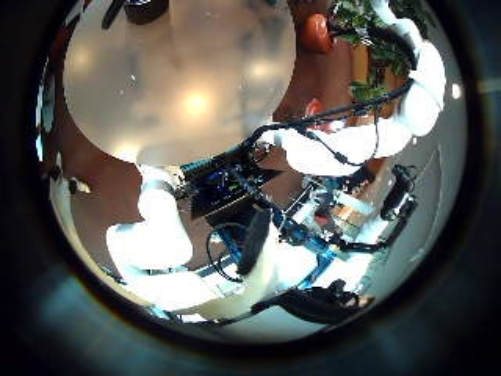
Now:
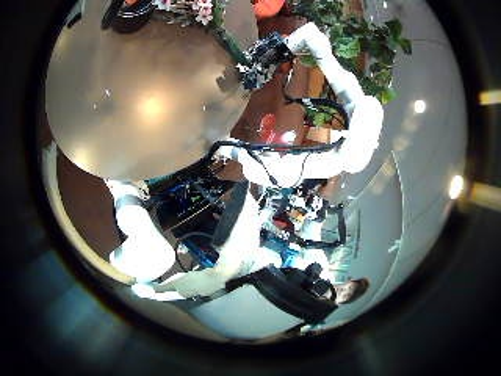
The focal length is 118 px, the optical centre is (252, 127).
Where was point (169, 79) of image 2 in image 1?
[199, 59]
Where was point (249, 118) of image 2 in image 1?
[292, 105]
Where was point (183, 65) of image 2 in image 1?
[213, 44]
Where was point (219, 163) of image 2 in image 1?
[261, 151]
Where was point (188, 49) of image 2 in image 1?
[215, 29]
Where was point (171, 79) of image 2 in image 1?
[201, 59]
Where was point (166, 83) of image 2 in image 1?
[197, 64]
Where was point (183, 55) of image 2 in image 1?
[211, 35]
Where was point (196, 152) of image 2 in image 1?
[235, 137]
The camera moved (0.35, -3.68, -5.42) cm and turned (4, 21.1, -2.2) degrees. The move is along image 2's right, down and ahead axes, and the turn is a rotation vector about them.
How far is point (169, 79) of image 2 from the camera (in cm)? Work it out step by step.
Same point in image 1: (199, 59)
Lens distortion: too large to triangulate
Depth ≈ 27.2 cm
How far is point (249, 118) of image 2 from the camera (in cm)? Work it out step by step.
Same point in image 1: (292, 105)
Lens distortion: small
With the camera's turn undone = (292, 105) rotated by (-4, -21.1, 2.2) degrees = (248, 115)
Disparity in y = 115 - 118 = -3 px, too small to triangulate
Depth ≈ 199.5 cm
